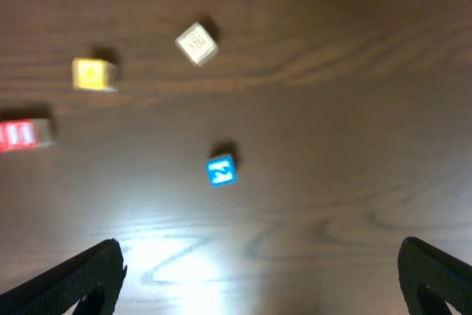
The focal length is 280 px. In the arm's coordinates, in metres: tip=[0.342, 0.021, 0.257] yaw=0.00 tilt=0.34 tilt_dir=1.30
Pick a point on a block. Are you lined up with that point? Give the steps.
Block: at (195, 42)
Where the gripper would land: (236, 163)
Offset right in the image ≈ -0.046 m
Offset up in the image ≈ 0.137 m
Image right, in the arm's axes = (cos(yaw), sin(yaw)) = (cos(0.00), sin(0.00)) = (1.000, 0.000)
Image up, in the arm's axes = (-sin(yaw), cos(yaw)) = (0.000, 1.000)
Move = offset right * image right + offset up * image up = -0.046 * (1.000, 0.000) + 0.137 * (0.000, 1.000) = (-0.046, 0.137) m
New position = tip + move = (0.342, 0.021) + (-0.046, 0.137) = (0.296, 0.158) m
Length of the move = sqrt((-0.046)^2 + 0.137^2) = 0.145 m
Lined up (within 0.02 m)? 0.145 >= 0.02, so no
